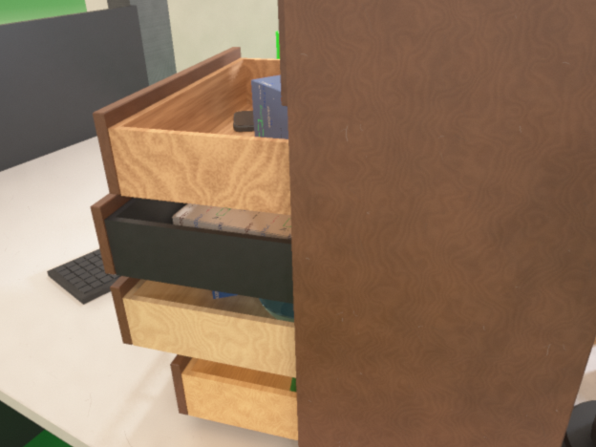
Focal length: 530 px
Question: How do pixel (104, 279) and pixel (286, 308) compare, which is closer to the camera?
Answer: pixel (286, 308)

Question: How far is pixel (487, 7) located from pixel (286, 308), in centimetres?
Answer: about 43.3 cm

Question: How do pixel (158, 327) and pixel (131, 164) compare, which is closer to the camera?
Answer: pixel (131, 164)

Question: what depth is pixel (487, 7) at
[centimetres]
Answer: about 33.8 cm

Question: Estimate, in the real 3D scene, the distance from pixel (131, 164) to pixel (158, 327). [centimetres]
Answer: about 19.7 cm

